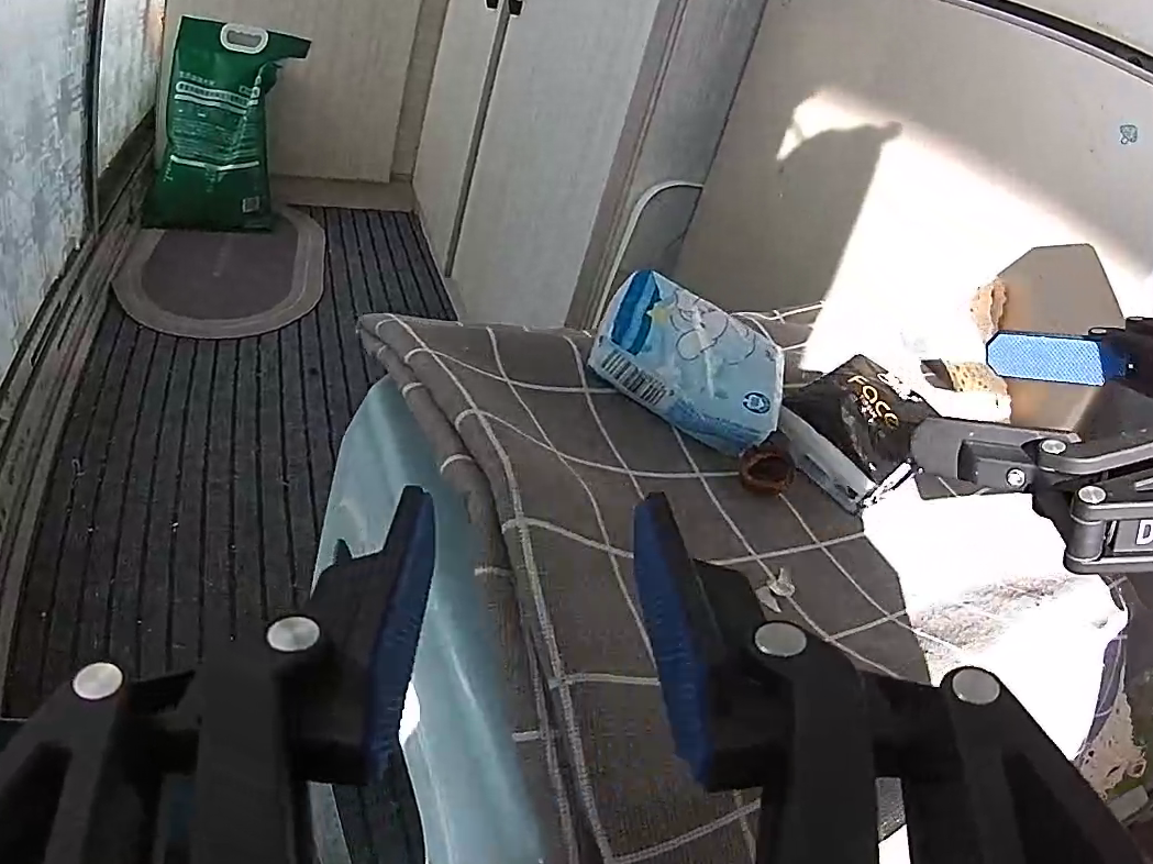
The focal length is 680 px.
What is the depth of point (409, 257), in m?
1.328
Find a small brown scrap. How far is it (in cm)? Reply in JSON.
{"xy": [767, 472], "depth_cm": 24.2}
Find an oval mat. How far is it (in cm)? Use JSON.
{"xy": [220, 274], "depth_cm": 110.1}
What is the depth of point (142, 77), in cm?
123.9
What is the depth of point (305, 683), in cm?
7.1
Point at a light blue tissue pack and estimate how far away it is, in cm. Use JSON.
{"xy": [687, 367], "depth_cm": 25.0}
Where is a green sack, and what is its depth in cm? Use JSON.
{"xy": [214, 125], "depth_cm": 115.1}
